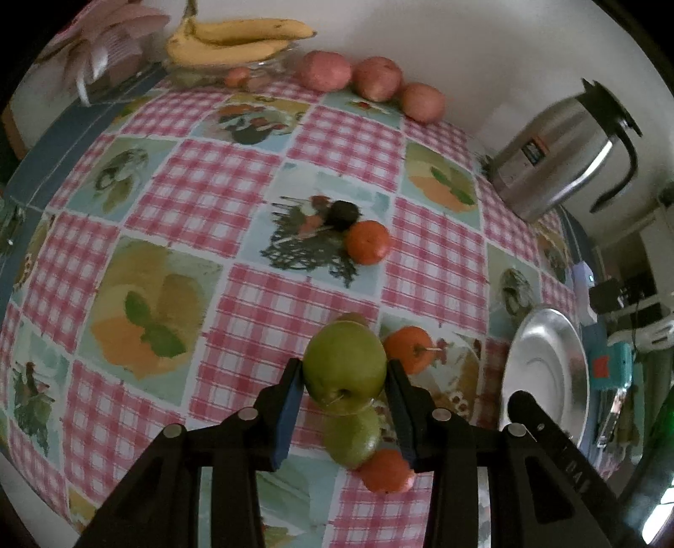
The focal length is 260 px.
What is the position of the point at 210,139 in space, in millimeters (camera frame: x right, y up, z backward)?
(-143, 172, -218)

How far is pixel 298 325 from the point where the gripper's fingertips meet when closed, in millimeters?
69

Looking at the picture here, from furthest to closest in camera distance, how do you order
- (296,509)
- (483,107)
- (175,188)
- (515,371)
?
1. (483,107)
2. (515,371)
3. (175,188)
4. (296,509)

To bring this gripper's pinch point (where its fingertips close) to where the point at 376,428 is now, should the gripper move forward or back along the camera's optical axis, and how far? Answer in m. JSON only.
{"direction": "forward", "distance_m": 0.023}

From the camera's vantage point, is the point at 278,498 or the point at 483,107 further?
the point at 483,107

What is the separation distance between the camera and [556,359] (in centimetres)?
25.9

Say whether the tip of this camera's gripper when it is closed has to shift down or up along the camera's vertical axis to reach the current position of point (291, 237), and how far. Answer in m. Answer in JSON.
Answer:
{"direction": "up", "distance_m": 0.085}

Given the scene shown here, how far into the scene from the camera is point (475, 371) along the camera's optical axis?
219mm

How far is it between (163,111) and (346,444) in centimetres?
41.8

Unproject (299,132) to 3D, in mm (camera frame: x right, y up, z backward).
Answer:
(-47, 186, -249)

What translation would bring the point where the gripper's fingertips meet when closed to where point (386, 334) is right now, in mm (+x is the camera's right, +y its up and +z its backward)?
(37, 4, -76)

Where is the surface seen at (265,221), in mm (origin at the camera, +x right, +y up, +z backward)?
(-65, 64, -208)

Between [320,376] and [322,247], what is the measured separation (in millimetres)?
138

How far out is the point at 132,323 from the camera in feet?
0.50

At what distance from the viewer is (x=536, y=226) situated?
13.28 inches

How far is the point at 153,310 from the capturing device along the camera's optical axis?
0.529 feet

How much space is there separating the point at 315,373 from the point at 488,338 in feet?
0.69

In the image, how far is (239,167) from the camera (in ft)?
0.71

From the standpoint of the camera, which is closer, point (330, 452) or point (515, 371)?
point (330, 452)

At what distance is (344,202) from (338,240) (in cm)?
3.4

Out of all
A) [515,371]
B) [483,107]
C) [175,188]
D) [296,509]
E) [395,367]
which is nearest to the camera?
[395,367]

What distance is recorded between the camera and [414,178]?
27.1cm

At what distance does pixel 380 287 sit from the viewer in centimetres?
21.7

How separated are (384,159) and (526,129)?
235 mm

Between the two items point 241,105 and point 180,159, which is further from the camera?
point 241,105

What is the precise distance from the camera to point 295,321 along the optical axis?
7.51 inches

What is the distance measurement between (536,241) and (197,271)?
0.45m
